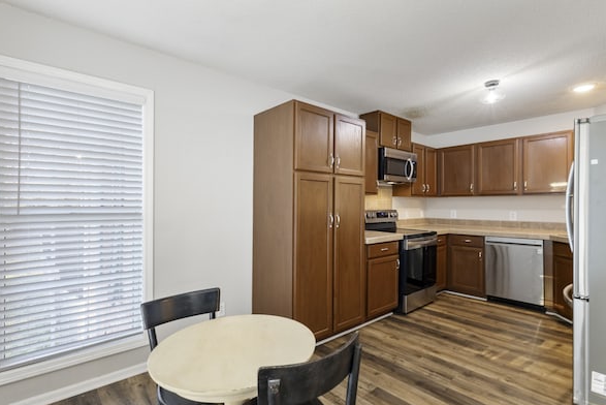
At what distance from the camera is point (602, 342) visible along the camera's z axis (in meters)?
1.82

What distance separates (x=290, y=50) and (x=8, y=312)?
2.64 m

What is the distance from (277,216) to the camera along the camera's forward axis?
9.20 ft

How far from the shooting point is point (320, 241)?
285 centimetres

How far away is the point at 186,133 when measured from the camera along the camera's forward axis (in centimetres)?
266

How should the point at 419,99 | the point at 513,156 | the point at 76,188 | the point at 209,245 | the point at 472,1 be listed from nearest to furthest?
the point at 472,1, the point at 76,188, the point at 209,245, the point at 419,99, the point at 513,156

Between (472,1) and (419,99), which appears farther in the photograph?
(419,99)

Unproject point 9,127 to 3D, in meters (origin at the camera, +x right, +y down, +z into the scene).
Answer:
(-1.86, -0.48, 1.97)

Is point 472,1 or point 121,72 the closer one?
point 472,1

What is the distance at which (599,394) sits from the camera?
1.82 metres

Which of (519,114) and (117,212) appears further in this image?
(519,114)

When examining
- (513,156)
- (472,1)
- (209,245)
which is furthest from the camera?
(513,156)

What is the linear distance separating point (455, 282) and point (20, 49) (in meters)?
5.19

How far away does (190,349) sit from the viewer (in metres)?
1.31

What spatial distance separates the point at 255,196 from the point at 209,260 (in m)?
0.75

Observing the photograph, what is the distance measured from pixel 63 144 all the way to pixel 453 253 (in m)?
4.66

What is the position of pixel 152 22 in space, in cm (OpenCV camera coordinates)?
(-103, -123, 210)

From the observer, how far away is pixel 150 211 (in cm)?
246

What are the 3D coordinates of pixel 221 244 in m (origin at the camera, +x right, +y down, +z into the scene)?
(-0.76, 0.39, 2.85)

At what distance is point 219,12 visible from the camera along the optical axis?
6.50ft

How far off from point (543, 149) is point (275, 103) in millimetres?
3521

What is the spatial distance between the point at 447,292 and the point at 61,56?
16.7ft

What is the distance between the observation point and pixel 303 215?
8.89 ft
